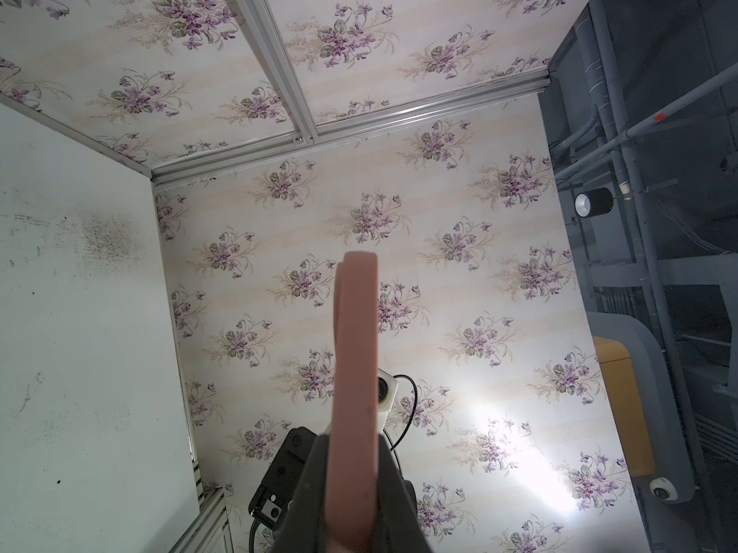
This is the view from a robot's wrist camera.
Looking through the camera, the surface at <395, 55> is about 586 millimetres away.
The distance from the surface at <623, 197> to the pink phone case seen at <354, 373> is 2759 millimetres.
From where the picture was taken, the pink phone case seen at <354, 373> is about 78 millimetres away.
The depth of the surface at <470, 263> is 765 millimetres.
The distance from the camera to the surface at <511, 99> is 763 millimetres.
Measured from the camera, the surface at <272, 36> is 419 millimetres away.
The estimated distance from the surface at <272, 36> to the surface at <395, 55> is 260 millimetres.
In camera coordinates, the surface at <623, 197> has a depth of 2188 millimetres.
